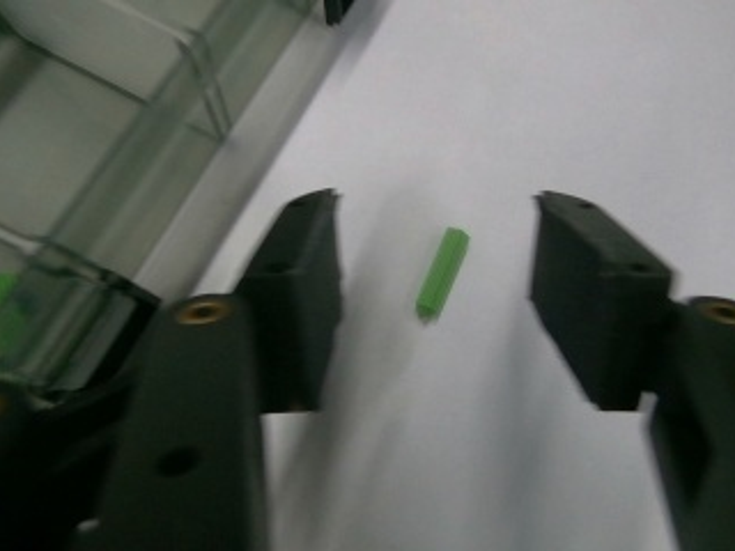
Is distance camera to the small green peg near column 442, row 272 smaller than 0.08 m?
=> No
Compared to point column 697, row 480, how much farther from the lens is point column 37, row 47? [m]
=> Approximately 0.077 m
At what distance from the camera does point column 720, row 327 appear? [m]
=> Approximately 0.070 m
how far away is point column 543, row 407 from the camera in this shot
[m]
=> Approximately 0.131 m
